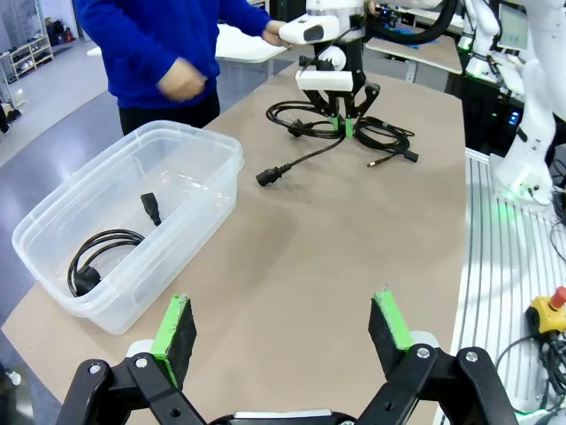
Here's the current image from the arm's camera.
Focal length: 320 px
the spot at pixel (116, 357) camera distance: 340 mm
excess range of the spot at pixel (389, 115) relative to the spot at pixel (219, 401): 471 mm
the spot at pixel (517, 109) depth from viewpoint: 2198 mm
